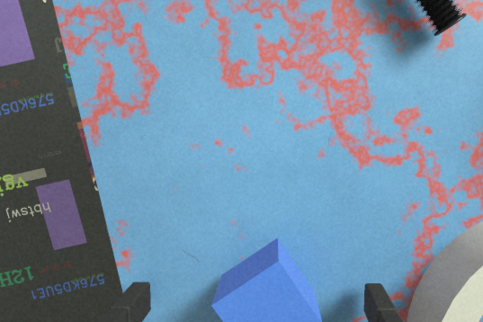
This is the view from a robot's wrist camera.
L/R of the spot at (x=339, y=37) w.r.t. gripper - right
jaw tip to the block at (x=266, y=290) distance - 2 cm
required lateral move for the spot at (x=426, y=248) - right
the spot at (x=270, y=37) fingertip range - 9 cm
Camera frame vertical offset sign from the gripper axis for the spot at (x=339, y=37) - up
